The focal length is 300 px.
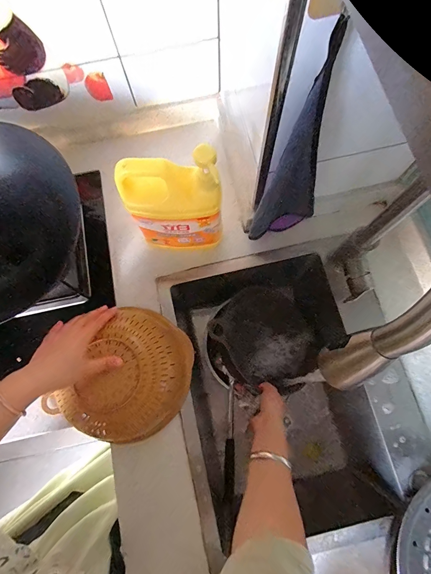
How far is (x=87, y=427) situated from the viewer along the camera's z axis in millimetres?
453

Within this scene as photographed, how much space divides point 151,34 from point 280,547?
2.551 ft

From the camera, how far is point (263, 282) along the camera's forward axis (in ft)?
2.353

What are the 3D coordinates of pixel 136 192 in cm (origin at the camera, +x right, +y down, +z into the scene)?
(-11.1, -13.2, 41.9)

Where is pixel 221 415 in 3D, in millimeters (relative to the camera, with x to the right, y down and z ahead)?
(14, 311, 720)

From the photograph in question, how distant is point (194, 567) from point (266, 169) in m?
0.625

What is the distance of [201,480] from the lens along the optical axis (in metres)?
0.493

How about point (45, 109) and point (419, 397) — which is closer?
point (419, 397)

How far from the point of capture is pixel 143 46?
0.543 m

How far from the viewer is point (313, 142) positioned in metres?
0.367

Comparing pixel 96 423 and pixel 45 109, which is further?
pixel 45 109

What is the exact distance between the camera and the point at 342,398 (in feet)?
2.387

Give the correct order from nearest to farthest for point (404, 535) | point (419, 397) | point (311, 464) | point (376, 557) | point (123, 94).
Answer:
point (404, 535), point (376, 557), point (419, 397), point (123, 94), point (311, 464)

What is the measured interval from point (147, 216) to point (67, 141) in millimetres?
390

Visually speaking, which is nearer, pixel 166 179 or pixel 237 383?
pixel 166 179

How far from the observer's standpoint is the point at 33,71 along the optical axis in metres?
0.536

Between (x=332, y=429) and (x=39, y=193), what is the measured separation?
0.822 meters

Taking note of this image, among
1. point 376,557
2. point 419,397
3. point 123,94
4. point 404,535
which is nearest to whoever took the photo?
point 404,535

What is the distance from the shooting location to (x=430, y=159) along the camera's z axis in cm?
13.1

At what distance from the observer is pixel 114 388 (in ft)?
1.459

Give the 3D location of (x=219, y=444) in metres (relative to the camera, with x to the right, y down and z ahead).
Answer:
(0.009, 0.369, 0.695)

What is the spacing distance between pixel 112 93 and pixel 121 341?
0.495 metres

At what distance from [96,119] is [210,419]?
731 mm
